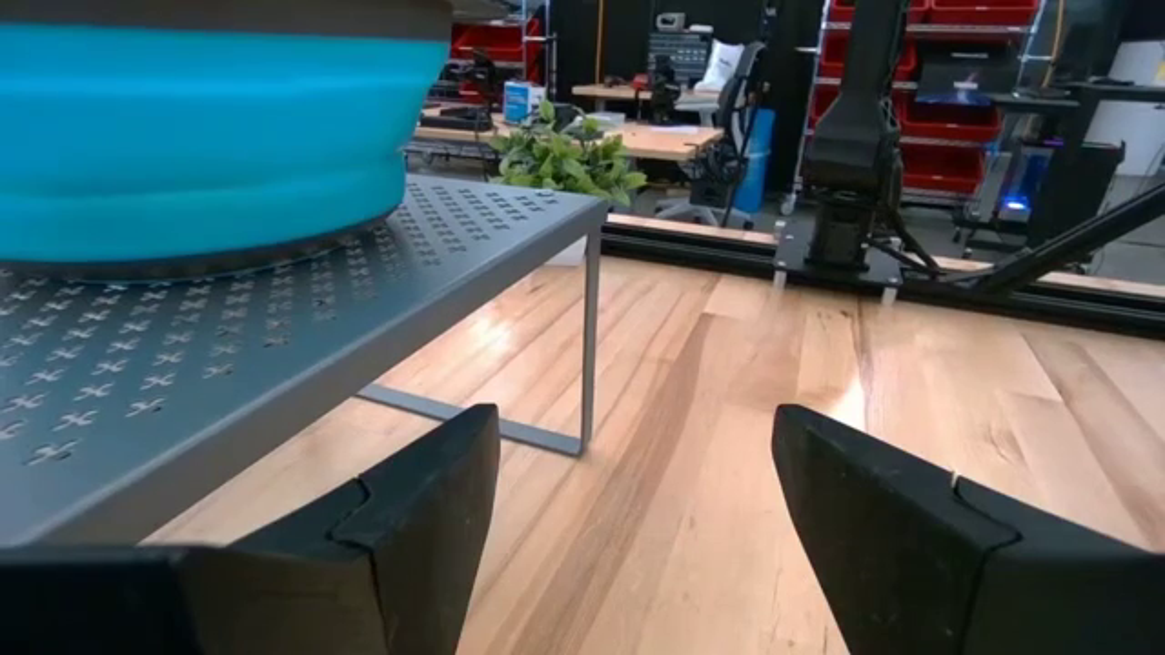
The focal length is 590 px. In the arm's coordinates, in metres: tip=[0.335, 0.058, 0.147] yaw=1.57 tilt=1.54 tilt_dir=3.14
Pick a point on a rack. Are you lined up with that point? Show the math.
Rack: at (275, 346)
Where the gripper would land, going straight down: below the image
Error right in the image: about -0.085 m
Error up in the image: about 0.035 m
Image right, in the arm's axes = (cos(yaw), sin(yaw)) = (cos(1.57), sin(1.57)) = (0.001, 1.000)
Image up, in the arm's axes = (-sin(yaw), cos(yaw)) = (-1.000, 0.001)
Move = error right * image right + error up * image up = -0.085 * (0.001, 1.000) + 0.035 * (-1.000, 0.001) = (-0.035, -0.085) m
Goal = tip + move = (0.335, 0.058) + (-0.035, -0.085) = (0.300, -0.027) m
Distance to move = sqrt((-0.035)^2 + (-0.085)^2) = 0.092 m
Lined up (within 0.02 m)? 0.092 >= 0.02, so no
